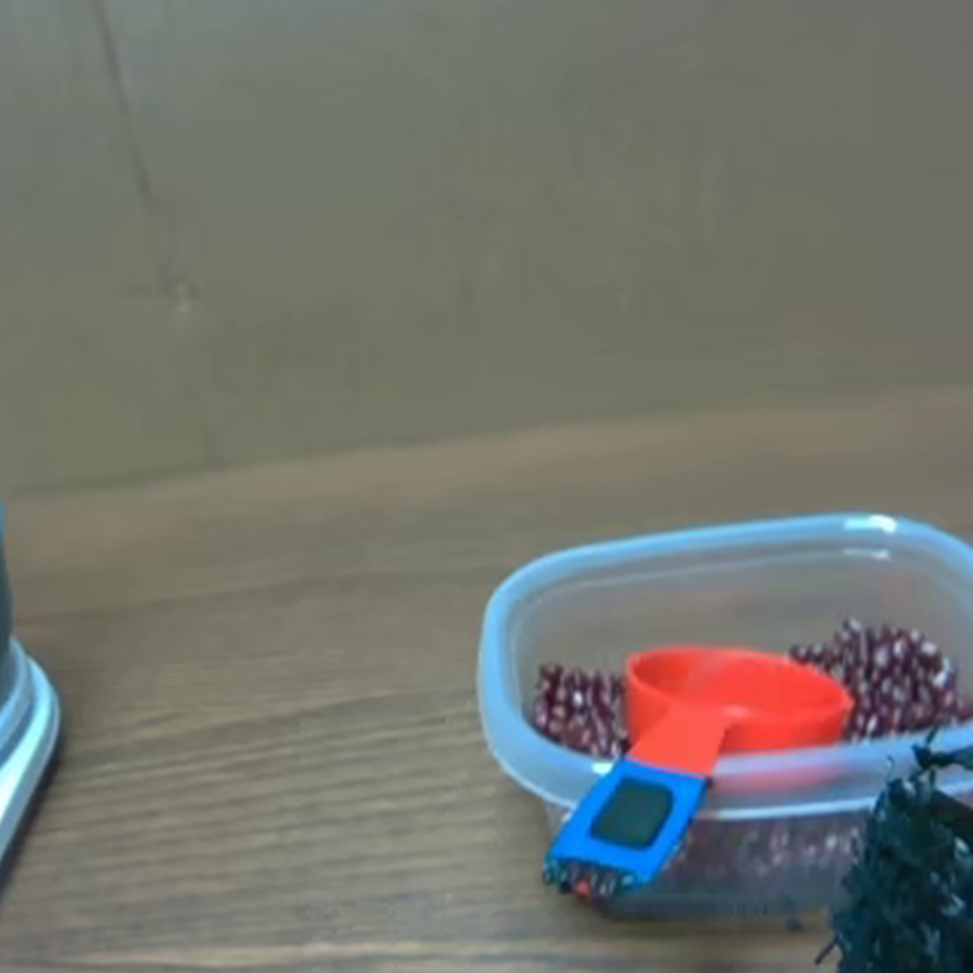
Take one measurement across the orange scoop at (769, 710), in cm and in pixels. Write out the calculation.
Physical size ≈ 6.3 cm
Endpoints: (628, 710), (850, 710)
Size in the image = 850 - 628 = 222 px
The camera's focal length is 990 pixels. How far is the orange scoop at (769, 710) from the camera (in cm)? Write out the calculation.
Depth = focal length × physical size / size in the image = 990 × 6.3 / 222 = 28.1 cm
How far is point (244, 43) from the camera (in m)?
0.538
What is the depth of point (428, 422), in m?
0.628
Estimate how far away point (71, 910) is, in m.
0.335
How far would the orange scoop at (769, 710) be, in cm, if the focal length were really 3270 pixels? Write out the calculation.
Depth = focal length × physical size / size in the image = 3270 × 6.3 / 222 = 92.8 cm
